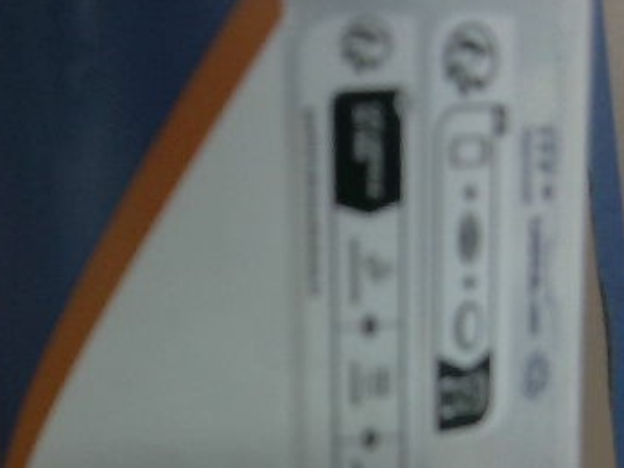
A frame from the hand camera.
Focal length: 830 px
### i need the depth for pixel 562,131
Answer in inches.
about 4.0 inches

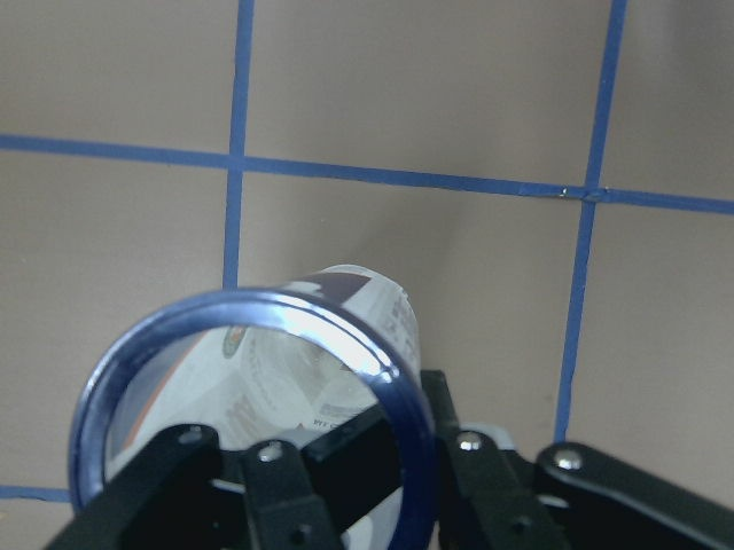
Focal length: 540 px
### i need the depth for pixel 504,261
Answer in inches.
about 14.6 inches

